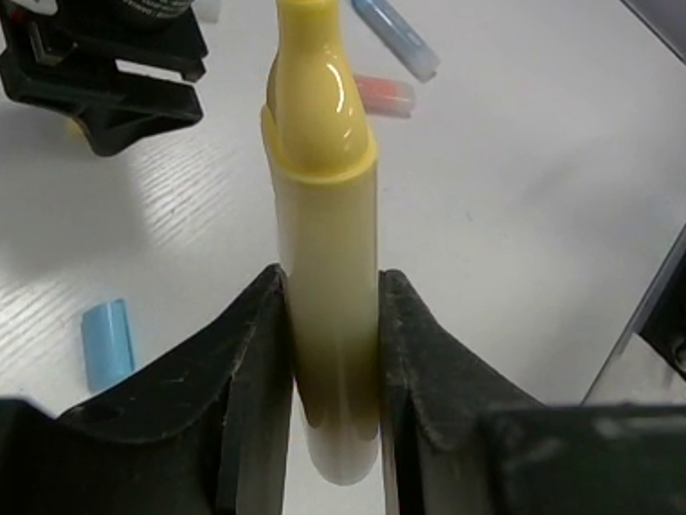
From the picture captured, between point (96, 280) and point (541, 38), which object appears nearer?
point (96, 280)

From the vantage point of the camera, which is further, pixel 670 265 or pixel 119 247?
pixel 670 265

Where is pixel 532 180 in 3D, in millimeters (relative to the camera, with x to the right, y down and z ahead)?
(149, -61, 548)

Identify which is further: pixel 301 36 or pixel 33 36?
pixel 33 36

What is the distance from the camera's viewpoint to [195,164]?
434 millimetres

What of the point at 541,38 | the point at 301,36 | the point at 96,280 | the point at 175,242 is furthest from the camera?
the point at 541,38

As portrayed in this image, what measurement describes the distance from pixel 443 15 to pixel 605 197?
20.5cm

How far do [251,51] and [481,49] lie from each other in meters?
0.212

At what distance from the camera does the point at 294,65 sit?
0.302 ft

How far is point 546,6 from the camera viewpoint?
0.652 m

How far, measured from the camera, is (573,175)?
57.0cm

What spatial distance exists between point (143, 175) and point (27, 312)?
102 mm

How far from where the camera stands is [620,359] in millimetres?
509

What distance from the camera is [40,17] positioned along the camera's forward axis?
0.939ft

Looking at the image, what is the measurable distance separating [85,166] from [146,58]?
0.358 feet

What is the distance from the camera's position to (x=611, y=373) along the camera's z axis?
500 mm

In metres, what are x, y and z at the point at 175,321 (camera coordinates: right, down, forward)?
(-0.091, 0.034, 0.391)

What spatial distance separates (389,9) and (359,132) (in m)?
0.481

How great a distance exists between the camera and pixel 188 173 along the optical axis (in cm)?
42.9

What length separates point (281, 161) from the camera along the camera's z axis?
99 mm

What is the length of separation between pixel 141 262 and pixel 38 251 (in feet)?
0.174

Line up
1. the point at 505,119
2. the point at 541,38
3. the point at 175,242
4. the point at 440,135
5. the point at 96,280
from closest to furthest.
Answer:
the point at 96,280, the point at 175,242, the point at 440,135, the point at 505,119, the point at 541,38

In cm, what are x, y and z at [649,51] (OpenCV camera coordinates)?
(31.2, -21.0, 69.2)
